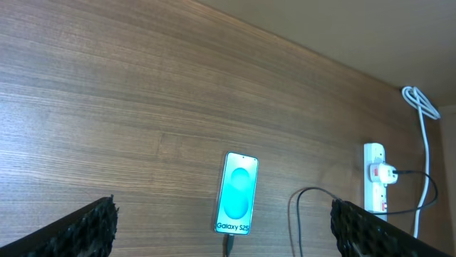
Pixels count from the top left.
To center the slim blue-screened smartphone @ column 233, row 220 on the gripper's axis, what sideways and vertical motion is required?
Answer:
Right 9 millimetres, then down 264 millimetres
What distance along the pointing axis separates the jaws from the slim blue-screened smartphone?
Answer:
About 234 millimetres
